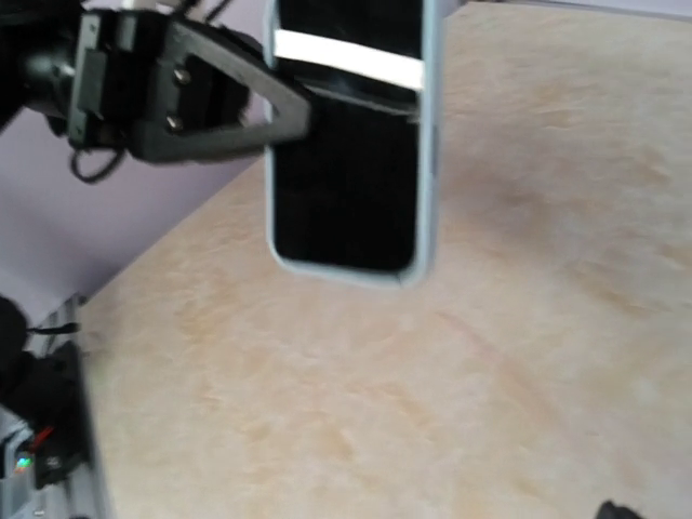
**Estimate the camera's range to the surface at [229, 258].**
58.0 centimeters

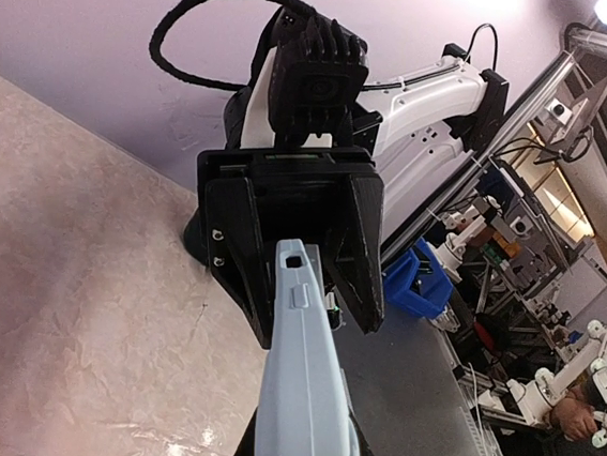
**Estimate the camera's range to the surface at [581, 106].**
60.7 centimeters

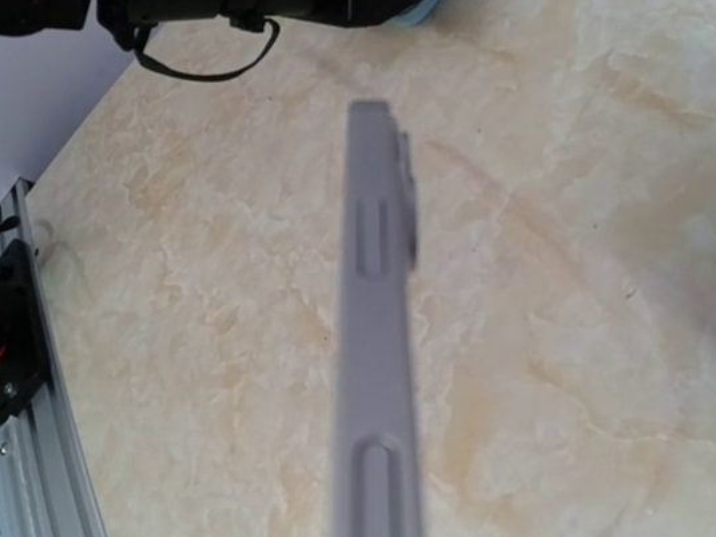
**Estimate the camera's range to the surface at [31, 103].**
67.9 centimeters

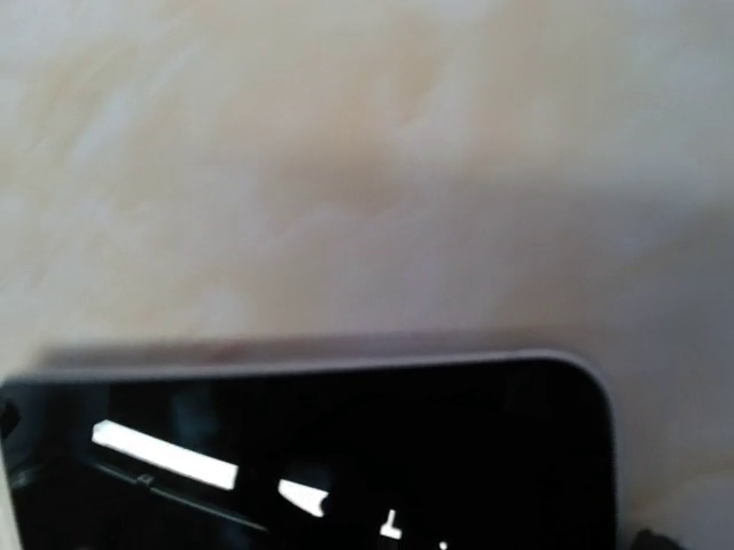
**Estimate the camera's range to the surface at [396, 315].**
11.0 centimeters

